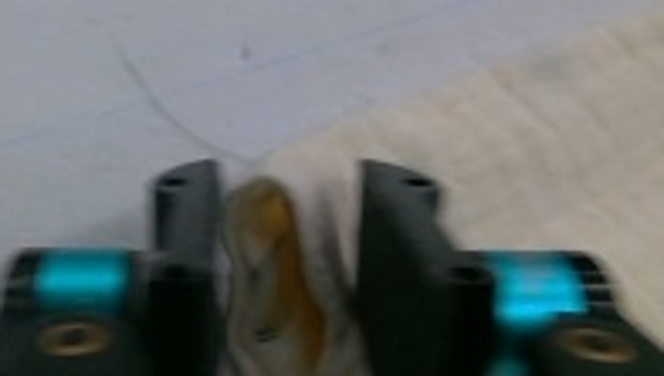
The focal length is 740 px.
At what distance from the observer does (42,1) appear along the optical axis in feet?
0.440

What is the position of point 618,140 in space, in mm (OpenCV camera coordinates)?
(56, -9, 156)

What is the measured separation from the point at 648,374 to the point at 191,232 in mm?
45

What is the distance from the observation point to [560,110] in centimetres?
15.6

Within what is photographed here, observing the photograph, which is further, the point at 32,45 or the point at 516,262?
the point at 32,45

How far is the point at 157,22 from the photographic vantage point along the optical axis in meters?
0.139

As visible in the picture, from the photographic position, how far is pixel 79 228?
11.2 cm

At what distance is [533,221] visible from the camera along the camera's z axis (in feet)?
0.455

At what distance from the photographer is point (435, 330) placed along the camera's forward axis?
0.076 meters

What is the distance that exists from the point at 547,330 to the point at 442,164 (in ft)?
0.219

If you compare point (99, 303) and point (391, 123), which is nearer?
point (99, 303)

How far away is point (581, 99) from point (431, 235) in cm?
8.8

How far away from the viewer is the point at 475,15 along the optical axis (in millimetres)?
165

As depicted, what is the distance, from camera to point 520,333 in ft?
0.254

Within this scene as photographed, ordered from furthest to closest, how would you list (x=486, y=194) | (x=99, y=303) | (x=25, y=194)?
(x=486, y=194) > (x=25, y=194) > (x=99, y=303)

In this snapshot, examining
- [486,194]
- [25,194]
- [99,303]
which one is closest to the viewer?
[99,303]

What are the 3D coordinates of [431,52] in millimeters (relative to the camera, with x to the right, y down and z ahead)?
(20, -28, 155)

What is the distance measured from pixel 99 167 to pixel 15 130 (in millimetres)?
16

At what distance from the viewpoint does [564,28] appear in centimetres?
17.0

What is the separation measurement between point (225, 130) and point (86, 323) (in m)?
0.068

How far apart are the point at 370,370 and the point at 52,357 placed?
44 mm

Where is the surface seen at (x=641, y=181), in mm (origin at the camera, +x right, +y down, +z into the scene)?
(59, -1, 152)
